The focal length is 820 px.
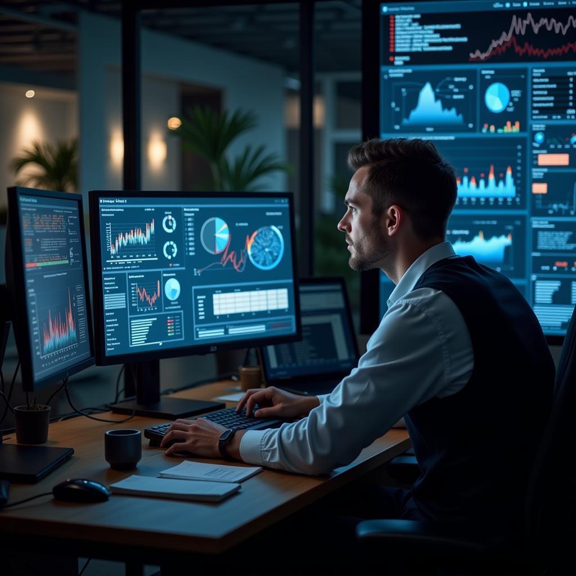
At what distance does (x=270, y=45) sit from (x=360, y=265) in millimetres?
9886

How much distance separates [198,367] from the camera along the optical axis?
7508 mm

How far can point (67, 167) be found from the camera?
8.90 metres

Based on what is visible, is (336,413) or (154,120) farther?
(154,120)

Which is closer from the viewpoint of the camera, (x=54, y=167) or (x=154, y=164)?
(x=54, y=167)

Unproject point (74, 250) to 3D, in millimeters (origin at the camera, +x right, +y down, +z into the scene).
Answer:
(-510, -89, 1958)

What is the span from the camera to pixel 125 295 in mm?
2119

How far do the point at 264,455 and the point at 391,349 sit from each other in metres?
0.37

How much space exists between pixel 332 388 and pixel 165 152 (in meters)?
8.80

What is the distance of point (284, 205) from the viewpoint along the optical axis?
2.54 meters

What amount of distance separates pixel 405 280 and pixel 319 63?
11537mm

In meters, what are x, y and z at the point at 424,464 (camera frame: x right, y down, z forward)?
(0.29, 0.37, 1.71)

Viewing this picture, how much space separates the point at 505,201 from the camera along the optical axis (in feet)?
9.32

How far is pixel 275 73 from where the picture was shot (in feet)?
42.2

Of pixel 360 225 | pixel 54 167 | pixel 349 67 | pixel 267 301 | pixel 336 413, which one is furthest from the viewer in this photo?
pixel 349 67

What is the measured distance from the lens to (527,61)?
281cm

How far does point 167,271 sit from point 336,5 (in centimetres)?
731

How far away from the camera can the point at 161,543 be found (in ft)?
4.37

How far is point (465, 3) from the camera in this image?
282 centimetres

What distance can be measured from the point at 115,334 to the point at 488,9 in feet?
5.65

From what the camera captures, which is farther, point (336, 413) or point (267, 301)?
point (267, 301)

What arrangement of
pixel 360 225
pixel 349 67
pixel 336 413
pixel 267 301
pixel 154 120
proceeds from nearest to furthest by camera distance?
pixel 336 413, pixel 360 225, pixel 267 301, pixel 154 120, pixel 349 67

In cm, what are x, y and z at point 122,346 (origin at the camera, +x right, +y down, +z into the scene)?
(-43, 15, 212)
